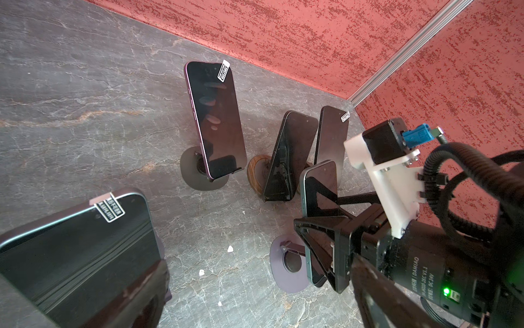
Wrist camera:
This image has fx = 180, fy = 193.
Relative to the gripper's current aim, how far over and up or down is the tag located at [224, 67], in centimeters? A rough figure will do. 5 left / 8 up
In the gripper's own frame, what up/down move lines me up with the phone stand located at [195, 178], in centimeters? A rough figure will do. 7 down
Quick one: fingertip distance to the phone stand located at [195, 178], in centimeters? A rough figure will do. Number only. 24
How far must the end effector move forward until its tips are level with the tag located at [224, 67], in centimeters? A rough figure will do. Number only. 23
